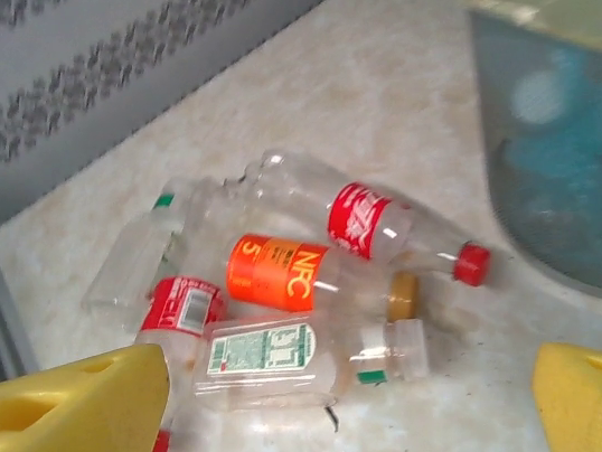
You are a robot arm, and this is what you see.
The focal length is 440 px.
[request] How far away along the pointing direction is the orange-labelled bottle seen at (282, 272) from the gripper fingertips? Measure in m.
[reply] about 0.210 m
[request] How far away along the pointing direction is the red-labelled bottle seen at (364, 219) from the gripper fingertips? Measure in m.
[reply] about 0.238 m
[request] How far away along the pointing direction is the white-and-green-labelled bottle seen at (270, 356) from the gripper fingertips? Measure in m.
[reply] about 0.152 m
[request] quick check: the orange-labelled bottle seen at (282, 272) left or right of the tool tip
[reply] left
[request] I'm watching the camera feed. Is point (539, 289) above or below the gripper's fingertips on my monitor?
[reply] above
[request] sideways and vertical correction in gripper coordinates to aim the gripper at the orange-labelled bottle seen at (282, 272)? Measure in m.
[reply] 0.049 m to the left / 0.124 m down
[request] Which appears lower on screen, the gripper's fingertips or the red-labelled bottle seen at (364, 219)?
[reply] the gripper's fingertips
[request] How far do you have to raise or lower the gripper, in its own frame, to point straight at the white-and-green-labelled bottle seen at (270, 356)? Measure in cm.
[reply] 15.1 cm down
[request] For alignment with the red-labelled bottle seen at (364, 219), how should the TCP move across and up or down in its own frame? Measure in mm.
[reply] 14 mm to the right / 94 mm down
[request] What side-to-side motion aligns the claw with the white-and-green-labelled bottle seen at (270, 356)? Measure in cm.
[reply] 5.2 cm to the left
